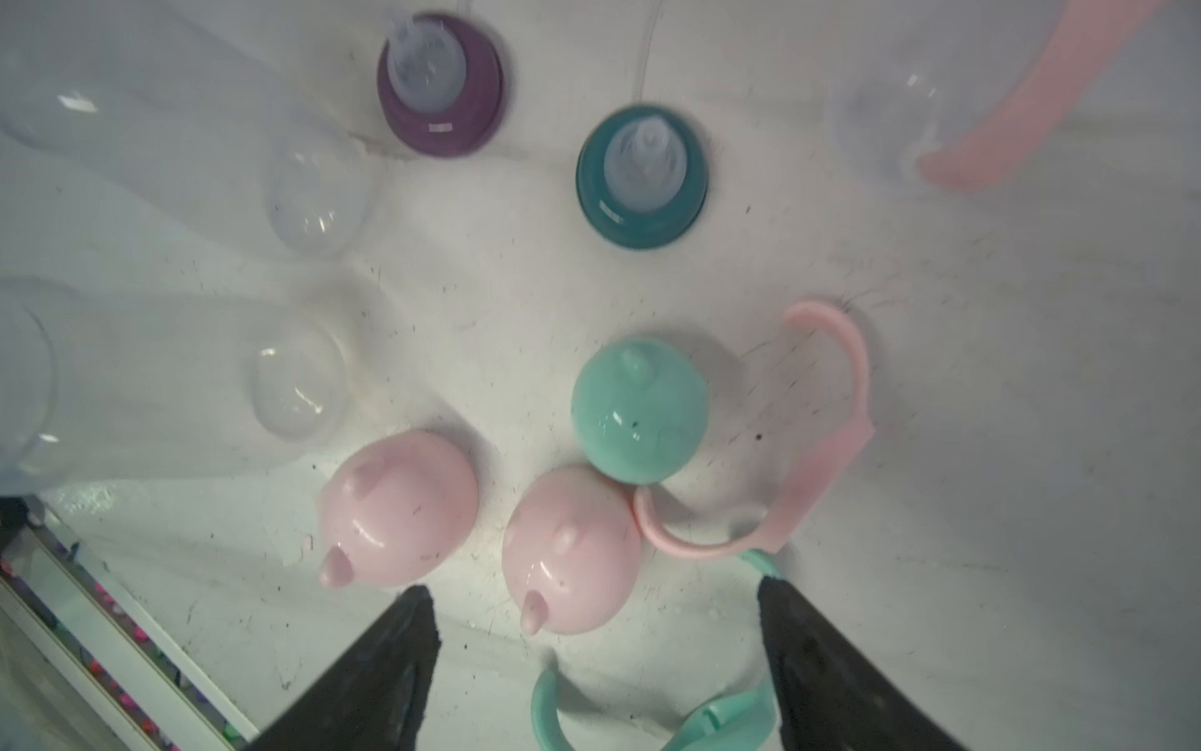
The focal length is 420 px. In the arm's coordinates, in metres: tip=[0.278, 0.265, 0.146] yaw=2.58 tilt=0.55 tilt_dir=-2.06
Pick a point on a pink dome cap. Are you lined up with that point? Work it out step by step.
Pink dome cap: pixel (572, 549)
Where the gripper would land: (604, 506)
Error right in the picture ≈ -0.013 m
Error up in the picture ≈ -0.014 m
Picture right, in the arm's axes = (cos(yaw), sin(yaw)) = (cos(2.58), sin(2.58)) = (-0.846, 0.533)
Picture up, in the arm's axes = (-sin(yaw), cos(yaw)) = (-0.533, -0.846)
Move = error right × picture right + error up × picture up = -0.013 × (-0.846, 0.533) + (-0.014) × (-0.533, -0.846) = (0.018, 0.005) m
Goal = tip + move = (0.278, 0.265) + (0.018, 0.005) = (0.296, 0.270) m
Distance to move = √(0.018² + 0.005²) = 0.019 m
Lined up (within 0.02 m)? 0.019 < 0.02, so yes
